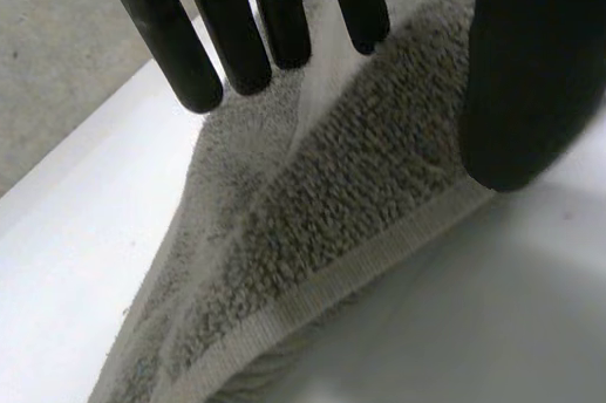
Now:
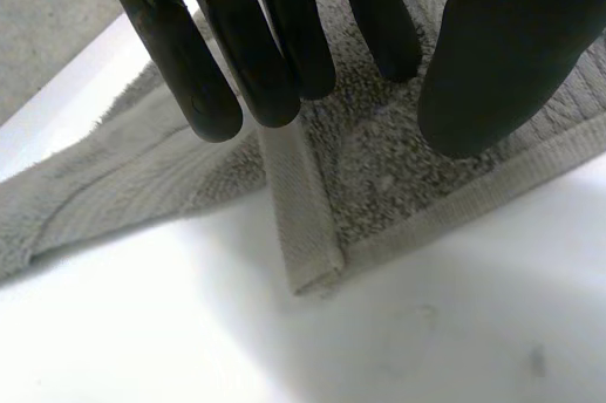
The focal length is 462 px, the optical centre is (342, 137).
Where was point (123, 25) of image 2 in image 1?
[155, 67]
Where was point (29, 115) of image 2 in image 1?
[61, 156]
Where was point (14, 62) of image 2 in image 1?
[53, 102]
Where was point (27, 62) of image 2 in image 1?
[65, 102]
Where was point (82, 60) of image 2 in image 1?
[114, 101]
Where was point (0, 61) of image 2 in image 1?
[40, 102]
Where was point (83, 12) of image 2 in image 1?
[120, 53]
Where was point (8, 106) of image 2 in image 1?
[45, 144]
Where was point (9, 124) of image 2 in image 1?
[44, 163]
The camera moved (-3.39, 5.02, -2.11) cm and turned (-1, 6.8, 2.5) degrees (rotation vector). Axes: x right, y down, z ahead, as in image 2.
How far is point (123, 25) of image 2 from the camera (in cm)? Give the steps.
Same point in image 1: (155, 67)
Lens distortion: small
With the camera's turn undone = (155, 67) rotated by (1, -6.8, -2.5) degrees = (84, 64)
Disparity in x = 84 − 123 = -39 px
Pixels from centre = 84 − 342 = -258 px
Depth = (focal length × move right − pixels from centre × move ahead) / disparity = (462 × (-3.39) − (-258) × (-2.11)) / (-39) = (-1566.18 − 544.38) / (-39) = -2110.56 / (-39) = 54.1 cm
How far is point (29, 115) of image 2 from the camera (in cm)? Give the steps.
Same point in image 1: (61, 156)
Lens distortion: small
With the camera's turn undone = (61, 156) rotated by (1, -6.8, -2.5) degrees = (-19, 164)
Disparity in y = 164 − 115 = 49 px
Pixels from centre = 164 − 137 = 27 px
Depth = (focal length × move down − pixels from centre × move ahead) / disparity = (462 × 5.02 − 27 × (-2.11)) / 49 = (2319.24 − (-56.97)) / 49 = 2376.21 / 49 = 48.5 cm
